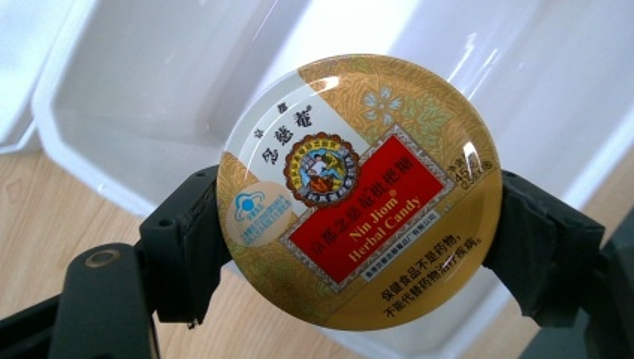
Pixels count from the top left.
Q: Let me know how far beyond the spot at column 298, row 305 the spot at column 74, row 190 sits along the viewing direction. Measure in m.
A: Around 0.172 meters deeper.
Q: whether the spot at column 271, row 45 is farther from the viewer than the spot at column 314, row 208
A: yes
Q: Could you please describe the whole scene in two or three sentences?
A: A black gripper is holding a round, mostly gold tin labelled "Nin Jiom Herbal Candy", with a red label and a colourful emblem on its lid. Below it is a white plastic tray or bin resting on a light wood-grain surface. Part of another white item is visible at the left edge.
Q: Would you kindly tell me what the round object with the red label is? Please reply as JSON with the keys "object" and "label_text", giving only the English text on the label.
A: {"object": "candy tin", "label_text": "Nin Jiom Herbal Candy"}
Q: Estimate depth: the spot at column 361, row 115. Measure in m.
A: Somewhere near 0.072 meters.
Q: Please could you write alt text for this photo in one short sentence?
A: A black gripper holds a round herbal candy tin above a white plastic tray.
